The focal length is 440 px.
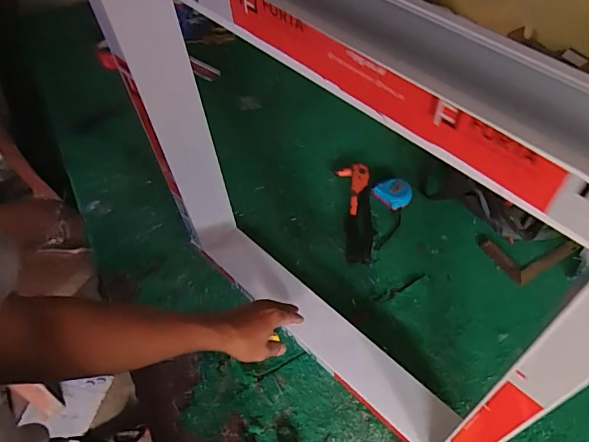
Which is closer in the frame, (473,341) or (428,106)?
(428,106)

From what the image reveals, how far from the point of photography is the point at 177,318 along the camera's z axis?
56.6 centimetres

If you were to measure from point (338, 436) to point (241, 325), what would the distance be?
0.770 ft

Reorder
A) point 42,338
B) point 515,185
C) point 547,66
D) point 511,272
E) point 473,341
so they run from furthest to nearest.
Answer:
point 511,272 > point 473,341 > point 42,338 > point 547,66 > point 515,185

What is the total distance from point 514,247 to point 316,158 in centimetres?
46.4

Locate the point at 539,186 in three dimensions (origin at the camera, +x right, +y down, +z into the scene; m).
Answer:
(0.122, -0.017, 0.204)

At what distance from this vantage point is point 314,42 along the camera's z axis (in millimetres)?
277

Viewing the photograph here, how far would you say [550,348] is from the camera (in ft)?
0.88

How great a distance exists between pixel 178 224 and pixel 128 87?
37.4 cm

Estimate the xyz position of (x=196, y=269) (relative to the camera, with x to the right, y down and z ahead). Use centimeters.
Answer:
(-17.3, 8.8, 84.9)

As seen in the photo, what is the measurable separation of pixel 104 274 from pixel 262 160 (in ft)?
1.25

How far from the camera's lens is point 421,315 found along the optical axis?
0.77 m

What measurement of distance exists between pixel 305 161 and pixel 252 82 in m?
0.28

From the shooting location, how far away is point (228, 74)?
1.18m

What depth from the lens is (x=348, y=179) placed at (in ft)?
3.15

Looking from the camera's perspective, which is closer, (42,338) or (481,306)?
(42,338)

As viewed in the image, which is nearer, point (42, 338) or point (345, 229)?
point (42, 338)

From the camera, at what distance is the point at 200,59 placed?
1.21 m

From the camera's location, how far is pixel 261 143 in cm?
102.2

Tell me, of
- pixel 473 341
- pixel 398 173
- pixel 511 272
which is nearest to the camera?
pixel 473 341

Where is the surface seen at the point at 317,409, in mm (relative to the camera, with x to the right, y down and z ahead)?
(39, 293, 691)

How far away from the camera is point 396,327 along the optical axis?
0.76 m

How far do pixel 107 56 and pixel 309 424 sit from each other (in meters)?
1.02
